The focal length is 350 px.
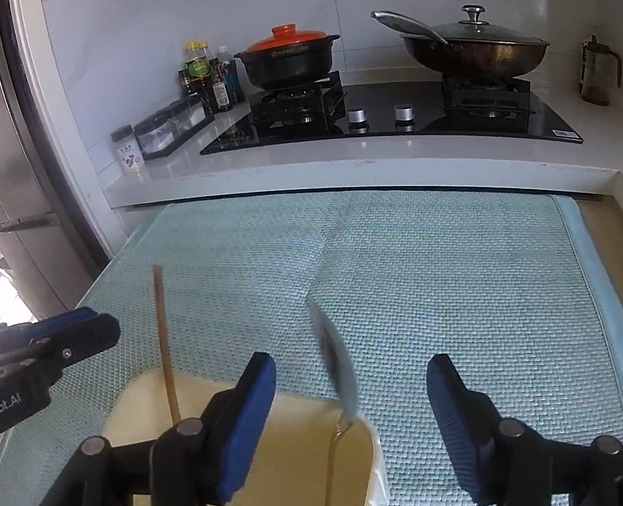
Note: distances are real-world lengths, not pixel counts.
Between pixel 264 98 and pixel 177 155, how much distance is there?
0.242 meters

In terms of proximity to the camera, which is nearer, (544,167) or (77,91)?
(544,167)

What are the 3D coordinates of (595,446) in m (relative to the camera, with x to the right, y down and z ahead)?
(0.068, 0.047, 0.054)

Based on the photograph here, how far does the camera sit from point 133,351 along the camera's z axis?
1.266 feet

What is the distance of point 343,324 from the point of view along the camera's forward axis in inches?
14.02

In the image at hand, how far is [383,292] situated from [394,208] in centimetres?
16.0

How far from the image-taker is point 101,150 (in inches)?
27.27

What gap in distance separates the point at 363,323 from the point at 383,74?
835 mm

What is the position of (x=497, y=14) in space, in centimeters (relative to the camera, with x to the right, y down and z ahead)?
(49.2, -67.9, 69.6)

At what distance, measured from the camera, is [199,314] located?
41.4 cm

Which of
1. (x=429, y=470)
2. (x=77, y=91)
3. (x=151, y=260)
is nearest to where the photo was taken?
(x=429, y=470)

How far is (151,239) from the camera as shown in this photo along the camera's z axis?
58.6 cm

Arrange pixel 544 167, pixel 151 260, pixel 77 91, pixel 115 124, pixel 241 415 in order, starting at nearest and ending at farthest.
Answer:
1. pixel 241 415
2. pixel 544 167
3. pixel 151 260
4. pixel 77 91
5. pixel 115 124

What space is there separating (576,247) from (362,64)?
0.822 metres

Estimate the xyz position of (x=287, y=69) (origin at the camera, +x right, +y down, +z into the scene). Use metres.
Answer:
(-0.061, -0.399, 0.685)

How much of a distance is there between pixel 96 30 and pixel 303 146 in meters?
0.628

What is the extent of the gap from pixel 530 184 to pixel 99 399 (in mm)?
662

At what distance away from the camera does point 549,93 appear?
699 mm

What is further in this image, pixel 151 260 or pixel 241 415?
pixel 151 260

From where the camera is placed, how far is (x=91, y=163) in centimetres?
66.8

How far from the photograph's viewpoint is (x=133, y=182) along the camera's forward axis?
69.3 centimetres

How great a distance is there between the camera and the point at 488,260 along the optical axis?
1.237 ft

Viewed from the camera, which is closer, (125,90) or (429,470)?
(429,470)
